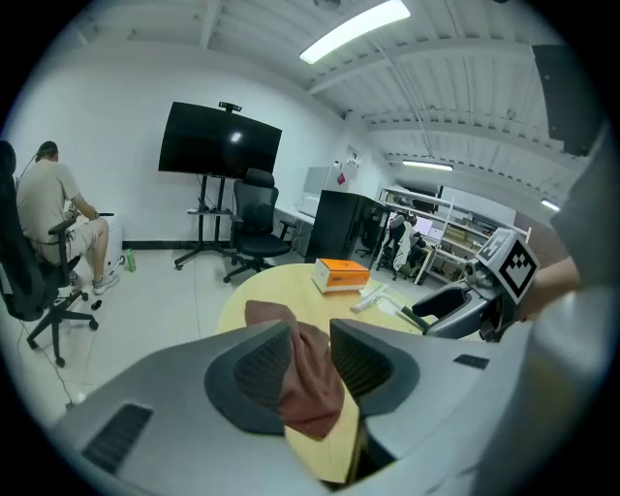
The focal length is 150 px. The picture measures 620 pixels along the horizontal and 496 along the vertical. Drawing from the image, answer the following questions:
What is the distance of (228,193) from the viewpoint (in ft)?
7.520

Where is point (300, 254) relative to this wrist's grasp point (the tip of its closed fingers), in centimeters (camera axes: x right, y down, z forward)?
(-27.9, 12.9, 332.8)

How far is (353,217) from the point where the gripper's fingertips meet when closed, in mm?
1068

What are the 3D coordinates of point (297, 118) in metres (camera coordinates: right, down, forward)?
(-0.334, -2.962, 2.755)

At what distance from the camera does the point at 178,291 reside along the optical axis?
1.379 meters

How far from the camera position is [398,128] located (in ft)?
10.482

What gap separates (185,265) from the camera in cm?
181.1

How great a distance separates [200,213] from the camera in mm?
1659

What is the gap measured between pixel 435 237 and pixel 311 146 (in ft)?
15.118

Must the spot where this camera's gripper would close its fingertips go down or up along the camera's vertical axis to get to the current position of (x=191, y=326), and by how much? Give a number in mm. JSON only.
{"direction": "down", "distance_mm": 718}

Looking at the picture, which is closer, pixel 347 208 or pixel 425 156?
pixel 347 208

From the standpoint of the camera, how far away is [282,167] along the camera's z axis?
3011mm

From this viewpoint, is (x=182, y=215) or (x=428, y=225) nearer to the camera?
(x=182, y=215)

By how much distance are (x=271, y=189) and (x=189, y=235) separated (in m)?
1.751

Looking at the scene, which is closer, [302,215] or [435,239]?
[302,215]

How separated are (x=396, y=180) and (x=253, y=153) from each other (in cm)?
732.9

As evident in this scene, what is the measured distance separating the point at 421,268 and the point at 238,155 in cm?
493.4

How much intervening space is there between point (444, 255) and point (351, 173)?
394.4 cm

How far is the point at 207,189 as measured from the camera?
208.1 centimetres

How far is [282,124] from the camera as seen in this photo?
2611 millimetres

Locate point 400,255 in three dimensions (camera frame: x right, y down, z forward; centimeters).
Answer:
(224.5, 22.2, 341.4)

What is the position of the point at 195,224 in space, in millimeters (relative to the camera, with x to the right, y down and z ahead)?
(-2108, -403, 2224)

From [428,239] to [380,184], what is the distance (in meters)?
3.066

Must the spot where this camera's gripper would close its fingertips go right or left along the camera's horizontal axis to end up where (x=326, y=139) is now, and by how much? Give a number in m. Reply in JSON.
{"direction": "right", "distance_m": 0.387}

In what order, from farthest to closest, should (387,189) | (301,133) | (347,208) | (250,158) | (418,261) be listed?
(387,189) → (418,261) → (301,133) → (250,158) → (347,208)

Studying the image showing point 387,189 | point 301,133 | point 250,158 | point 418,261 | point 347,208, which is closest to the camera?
point 347,208

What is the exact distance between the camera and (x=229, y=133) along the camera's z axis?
1600 millimetres
